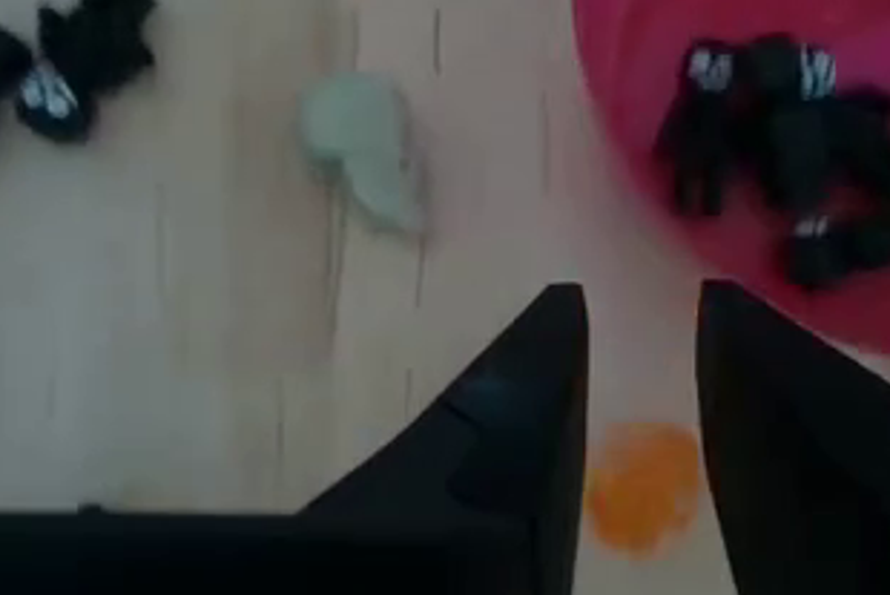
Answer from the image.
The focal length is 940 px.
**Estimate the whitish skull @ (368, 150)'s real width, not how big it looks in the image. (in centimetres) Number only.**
1.8

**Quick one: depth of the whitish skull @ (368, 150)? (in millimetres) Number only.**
171

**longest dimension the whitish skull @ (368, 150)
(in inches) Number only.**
1.2

